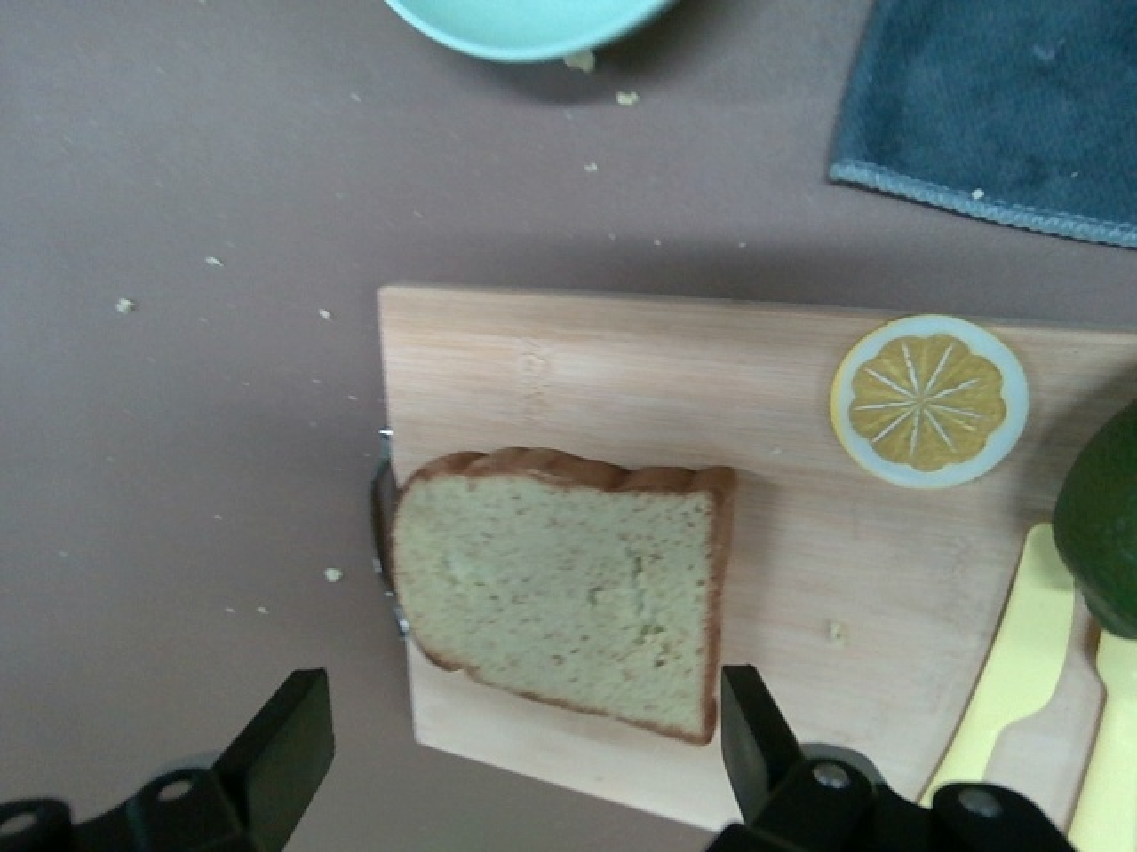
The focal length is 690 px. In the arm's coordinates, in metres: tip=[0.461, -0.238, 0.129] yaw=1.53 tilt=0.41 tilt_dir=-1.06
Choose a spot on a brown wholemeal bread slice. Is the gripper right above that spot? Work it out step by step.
Brown wholemeal bread slice: at (558, 575)
Spot straight below the gripper: (635, 505)
Offset right in the picture ≈ -0.032 m
Offset up in the picture ≈ -0.036 m
Picture right, in the arm's axes = (cos(yaw), sin(yaw)) = (cos(1.53), sin(1.53)) = (0.041, 0.999)
Picture up, in the arm's axes = (-sin(yaw), cos(yaw)) = (-0.999, 0.041)
Move = offset right × picture right + offset up × picture up = -0.032 × (0.041, 0.999) + (-0.036) × (-0.999, 0.041) = (0.035, -0.033) m
New position = tip + move = (0.461, -0.238) + (0.035, -0.033) = (0.496, -0.271) m
Distance to move = √(0.035² + (-0.033)²) = 0.048 m
Lined up (within 0.02 m)? 0.048 ≥ 0.02, so no
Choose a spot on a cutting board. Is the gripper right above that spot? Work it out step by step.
Cutting board: at (866, 590)
Spot straight below the gripper: (635, 505)
Offset right in the picture ≈ 0.083 m
Offset up in the picture ≈ -0.030 m
Picture right, in the arm's axes = (cos(yaw), sin(yaw)) = (cos(1.53), sin(1.53)) = (0.041, 0.999)
Picture up, in the arm's axes = (-sin(yaw), cos(yaw)) = (-0.999, 0.041)
Move = offset right × picture right + offset up × picture up = 0.083 × (0.041, 0.999) + (-0.030) × (-0.999, 0.041) = (0.033, 0.082) m
New position = tip + move = (0.461, -0.238) + (0.033, 0.082) = (0.494, -0.156) m
Distance to move = √(0.033² + 0.082²) = 0.088 m
Lined up (within 0.02 m)? 0.088 ≥ 0.02, so no
